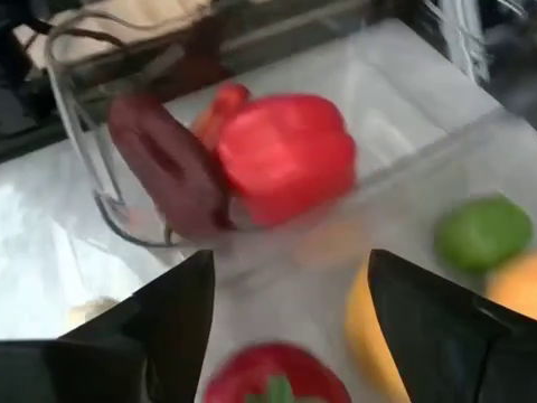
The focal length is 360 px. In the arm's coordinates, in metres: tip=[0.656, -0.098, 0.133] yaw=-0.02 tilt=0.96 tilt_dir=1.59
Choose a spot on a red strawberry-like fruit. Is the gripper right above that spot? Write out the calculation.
Red strawberry-like fruit: at (272, 376)
Where the gripper would land: (289, 357)
Error right in the image ≈ -0.008 m
Error up in the image ≈ -0.020 m
Image right, in the arm's axes = (cos(yaw), sin(yaw)) = (cos(-0.02), sin(-0.02)) = (1.000, -0.020)
Image up, in the arm's axes = (-sin(yaw), cos(yaw)) = (0.020, 1.000)
Move = error right × image right + error up × image up = -0.008 × (1.000, -0.020) + (-0.020) × (0.020, 1.000) = (-0.008, -0.020) m
Goal = tip + move = (0.656, -0.098) + (-0.008, -0.020) = (0.648, -0.118) m
Length of the move = √((-0.008)² + (-0.020)²) = 0.022 m
Lined up (within 0.02 m)? 0.022 ≥ 0.02, so no
